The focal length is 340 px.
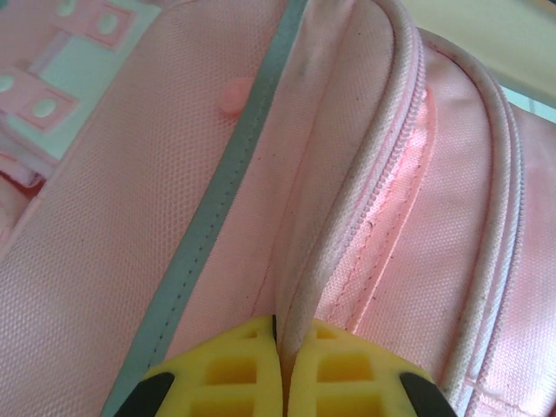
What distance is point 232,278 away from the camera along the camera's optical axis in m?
0.10

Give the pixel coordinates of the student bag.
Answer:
(131, 218)

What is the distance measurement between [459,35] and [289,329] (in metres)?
0.59

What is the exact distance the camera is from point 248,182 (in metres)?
0.11

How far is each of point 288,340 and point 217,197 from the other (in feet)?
0.16

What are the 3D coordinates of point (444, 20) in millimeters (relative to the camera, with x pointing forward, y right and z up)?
(490, 242, 274)

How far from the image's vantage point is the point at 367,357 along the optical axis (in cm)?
7.0

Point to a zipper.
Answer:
(380, 179)

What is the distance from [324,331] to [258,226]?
0.121 feet

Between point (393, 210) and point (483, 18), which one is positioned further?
point (483, 18)

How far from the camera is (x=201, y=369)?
66 millimetres

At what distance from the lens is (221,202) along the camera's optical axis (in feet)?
0.34

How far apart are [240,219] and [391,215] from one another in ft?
0.16

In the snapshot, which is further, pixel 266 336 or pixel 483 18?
pixel 483 18

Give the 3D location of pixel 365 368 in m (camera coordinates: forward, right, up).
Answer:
(0.068, 0.018, -0.031)

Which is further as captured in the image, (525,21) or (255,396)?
(525,21)

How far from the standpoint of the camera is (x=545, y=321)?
11.3 centimetres

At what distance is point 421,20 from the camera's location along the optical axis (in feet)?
1.61

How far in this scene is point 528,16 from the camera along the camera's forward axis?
479 millimetres
